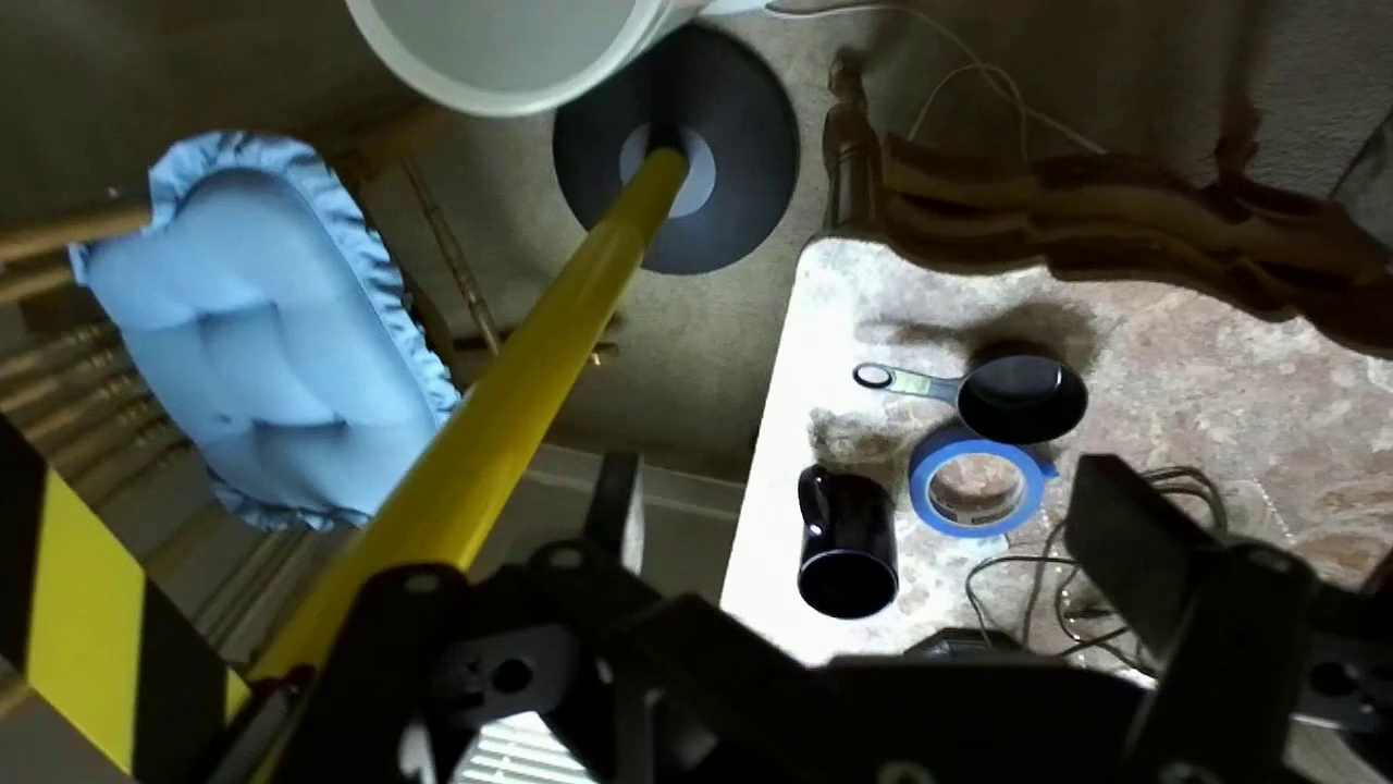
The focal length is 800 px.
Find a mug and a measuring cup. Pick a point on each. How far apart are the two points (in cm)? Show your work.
Mug: pixel (851, 542), depth: about 63.7 cm
Measuring cup: pixel (1020, 402), depth: about 62.8 cm
Gap across the image: about 17.2 cm
Depth gap = 63.7 - 62.8 = 0.9 cm
Straight-line distance = sqrt(gap across the image^2 + depth gap^2) = sqrt(17.2^2 + 0.9^2) = 17.2 cm
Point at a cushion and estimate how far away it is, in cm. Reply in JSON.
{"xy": [272, 353], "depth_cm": 86.9}
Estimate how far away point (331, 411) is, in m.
0.914
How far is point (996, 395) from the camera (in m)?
0.626
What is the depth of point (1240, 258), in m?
0.676
